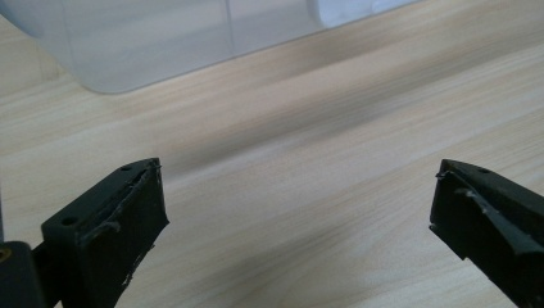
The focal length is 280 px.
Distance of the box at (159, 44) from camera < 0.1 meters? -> Nope.
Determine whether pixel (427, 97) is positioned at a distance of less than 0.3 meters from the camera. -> Yep.
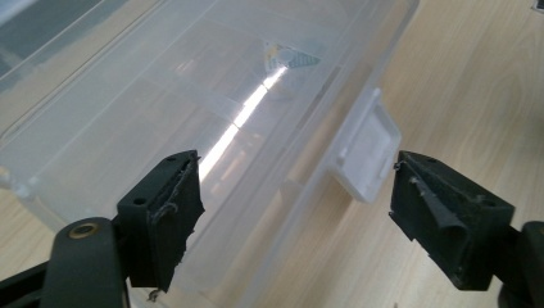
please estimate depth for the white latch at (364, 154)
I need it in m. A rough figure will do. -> 0.20
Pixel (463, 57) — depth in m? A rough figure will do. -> 0.33
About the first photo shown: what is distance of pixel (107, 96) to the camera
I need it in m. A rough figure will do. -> 0.16
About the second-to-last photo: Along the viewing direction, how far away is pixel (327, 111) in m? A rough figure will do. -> 0.16
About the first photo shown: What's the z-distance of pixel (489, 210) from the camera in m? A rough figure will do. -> 0.07
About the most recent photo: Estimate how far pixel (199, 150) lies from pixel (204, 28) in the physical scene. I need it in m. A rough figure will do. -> 0.21
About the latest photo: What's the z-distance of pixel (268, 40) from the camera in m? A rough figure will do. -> 0.38
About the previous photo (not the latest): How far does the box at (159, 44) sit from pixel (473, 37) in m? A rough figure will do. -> 0.21
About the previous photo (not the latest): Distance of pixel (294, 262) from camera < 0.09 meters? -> Nope.
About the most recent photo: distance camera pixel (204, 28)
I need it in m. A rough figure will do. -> 0.40
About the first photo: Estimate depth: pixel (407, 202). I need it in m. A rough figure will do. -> 0.15
